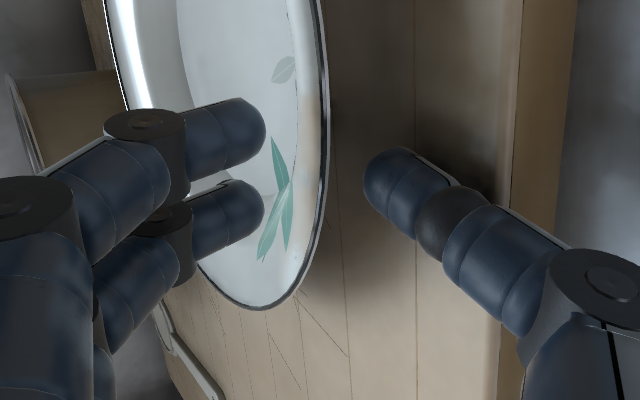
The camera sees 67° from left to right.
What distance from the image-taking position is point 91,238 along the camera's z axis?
78 mm

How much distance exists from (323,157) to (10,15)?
449 mm

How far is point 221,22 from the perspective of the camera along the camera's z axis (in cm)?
20.0

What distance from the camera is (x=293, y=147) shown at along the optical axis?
0.178 m

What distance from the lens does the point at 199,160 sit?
0.338 ft

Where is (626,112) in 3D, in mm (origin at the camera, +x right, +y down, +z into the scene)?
(69, -20, 109)

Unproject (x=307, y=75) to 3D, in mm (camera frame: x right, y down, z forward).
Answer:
(-3, -31, 122)

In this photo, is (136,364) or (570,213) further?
(136,364)

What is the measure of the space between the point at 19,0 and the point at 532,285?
50.4 cm

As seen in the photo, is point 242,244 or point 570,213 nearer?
point 570,213

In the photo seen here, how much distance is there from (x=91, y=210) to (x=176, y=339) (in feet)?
1.384

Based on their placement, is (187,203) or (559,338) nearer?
(559,338)

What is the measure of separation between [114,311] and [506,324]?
0.074 m

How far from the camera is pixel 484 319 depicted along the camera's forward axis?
0.418ft

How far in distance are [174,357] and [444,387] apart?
44.4 centimetres

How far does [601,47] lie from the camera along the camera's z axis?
109 mm

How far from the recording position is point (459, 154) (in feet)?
0.392

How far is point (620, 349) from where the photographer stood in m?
0.068

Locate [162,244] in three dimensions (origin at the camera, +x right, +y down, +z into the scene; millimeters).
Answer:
(-34, 10, 105)

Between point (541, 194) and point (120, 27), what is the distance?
0.228 metres

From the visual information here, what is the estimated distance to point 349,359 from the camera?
0.195 metres

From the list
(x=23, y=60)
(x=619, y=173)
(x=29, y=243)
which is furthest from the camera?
(x=23, y=60)

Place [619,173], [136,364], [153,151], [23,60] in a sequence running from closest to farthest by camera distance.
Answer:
1. [153,151]
2. [619,173]
3. [23,60]
4. [136,364]
